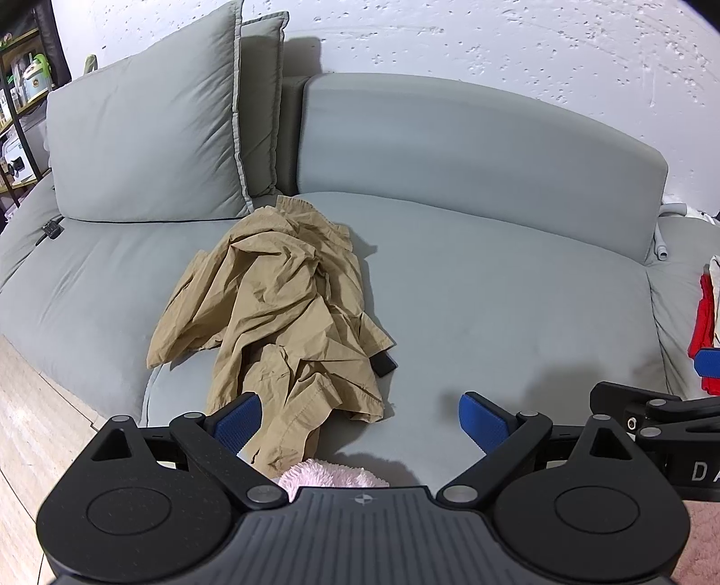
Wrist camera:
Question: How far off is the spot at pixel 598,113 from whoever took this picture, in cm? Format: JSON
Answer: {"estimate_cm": 51.4}

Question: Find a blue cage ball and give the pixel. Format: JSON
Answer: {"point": null}

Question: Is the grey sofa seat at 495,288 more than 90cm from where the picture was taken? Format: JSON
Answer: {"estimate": false}

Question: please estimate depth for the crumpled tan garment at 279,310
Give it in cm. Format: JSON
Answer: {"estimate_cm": 36.6}

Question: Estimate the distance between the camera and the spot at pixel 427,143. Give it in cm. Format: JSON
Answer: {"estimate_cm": 60.9}

